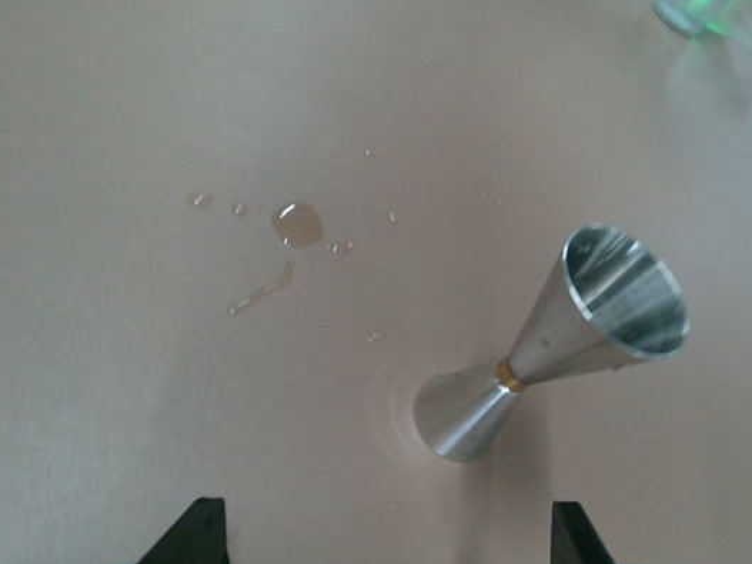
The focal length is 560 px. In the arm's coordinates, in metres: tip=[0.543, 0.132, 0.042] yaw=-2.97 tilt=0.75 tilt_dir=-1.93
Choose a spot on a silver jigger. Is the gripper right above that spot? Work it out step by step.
Silver jigger: pixel (610, 310)
Spot straight below the gripper: (341, 534)
Offset right in the image ≈ 0.063 m
Offset up in the image ≈ 0.061 m
Image right, in the arm's axes = (cos(yaw), sin(yaw)) = (cos(-2.97), sin(-2.97)) = (-0.985, -0.171)
Image up, in the arm's axes = (-sin(yaw), cos(yaw)) = (0.171, -0.985)
Move = offset right × image right + offset up × image up = 0.063 × (-0.985, -0.171) + 0.061 × (0.171, -0.985) = (-0.052, -0.071) m
Target = tip + move = (0.543, 0.132) + (-0.052, -0.071) = (0.491, 0.061) m
Length of the move = √((-0.052)² + (-0.071)²) = 0.088 m
Lined up (within 0.02 m)? 0.088 ≥ 0.02, so no
